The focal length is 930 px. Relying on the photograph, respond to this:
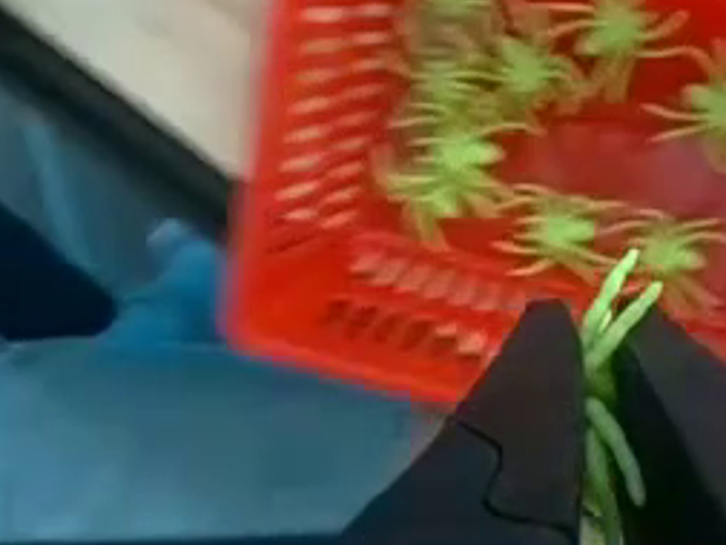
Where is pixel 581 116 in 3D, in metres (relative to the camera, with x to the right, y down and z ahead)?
(0.058, -0.041, 0.239)

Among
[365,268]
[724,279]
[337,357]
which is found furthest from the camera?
[365,268]

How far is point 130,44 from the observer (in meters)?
0.273

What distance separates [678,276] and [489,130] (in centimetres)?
6.5

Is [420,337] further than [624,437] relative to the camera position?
Yes

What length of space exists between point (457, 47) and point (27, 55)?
129mm

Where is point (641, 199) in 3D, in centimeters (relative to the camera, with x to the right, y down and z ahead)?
(7.5, -1.9, 24.2)

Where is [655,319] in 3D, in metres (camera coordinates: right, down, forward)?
(0.032, 0.005, 0.099)

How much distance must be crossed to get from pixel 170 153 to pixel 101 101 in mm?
25

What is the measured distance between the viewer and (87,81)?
283 millimetres

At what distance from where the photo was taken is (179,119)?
277 mm

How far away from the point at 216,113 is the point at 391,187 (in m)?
0.055

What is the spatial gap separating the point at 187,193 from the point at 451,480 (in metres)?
0.228

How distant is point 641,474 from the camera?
8.4 centimetres

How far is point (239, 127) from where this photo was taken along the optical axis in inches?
10.72

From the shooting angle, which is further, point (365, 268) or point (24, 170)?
point (24, 170)

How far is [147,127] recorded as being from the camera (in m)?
0.282

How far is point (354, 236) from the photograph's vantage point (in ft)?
0.873

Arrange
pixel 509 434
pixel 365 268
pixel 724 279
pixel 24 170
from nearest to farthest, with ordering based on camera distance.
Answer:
pixel 509 434 < pixel 724 279 < pixel 365 268 < pixel 24 170

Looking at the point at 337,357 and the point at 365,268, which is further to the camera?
the point at 365,268

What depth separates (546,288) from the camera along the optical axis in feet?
0.849

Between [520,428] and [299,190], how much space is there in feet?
0.531

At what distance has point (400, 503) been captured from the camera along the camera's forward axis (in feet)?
0.212
